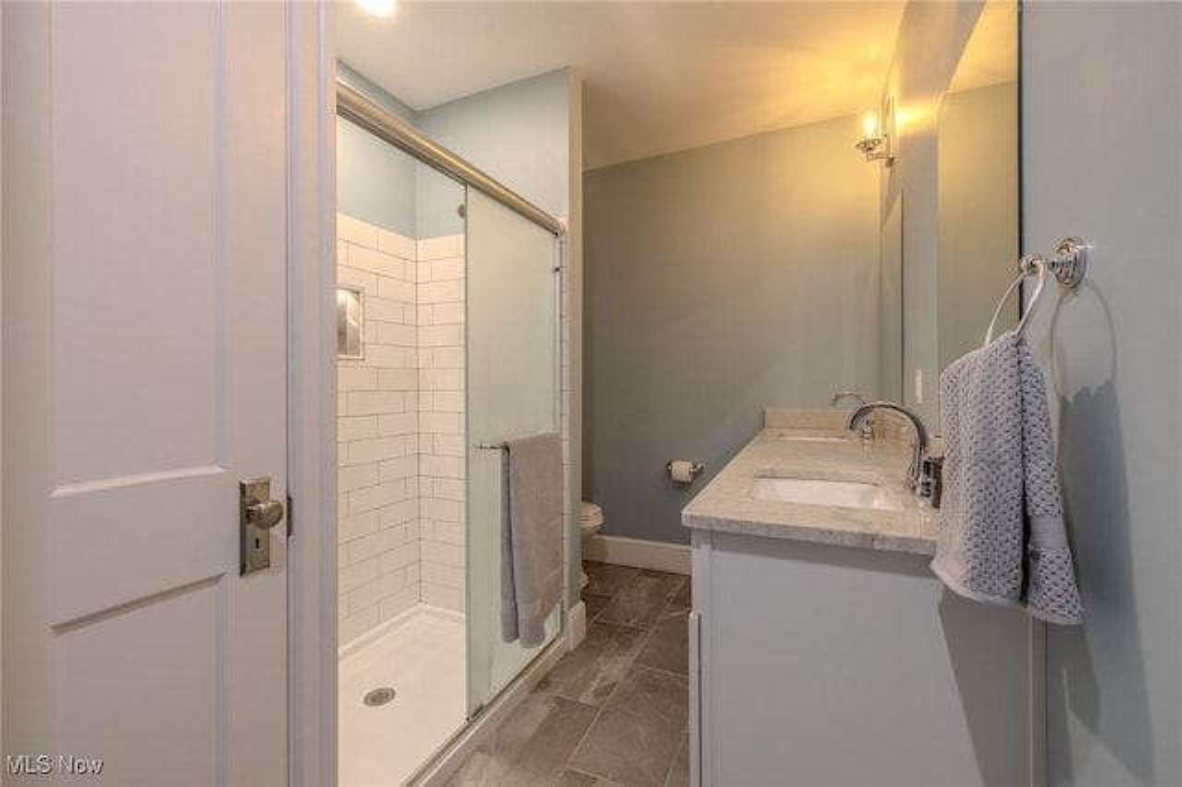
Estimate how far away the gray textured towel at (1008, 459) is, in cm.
59.0
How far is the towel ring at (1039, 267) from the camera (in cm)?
63.2
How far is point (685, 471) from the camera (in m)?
2.766
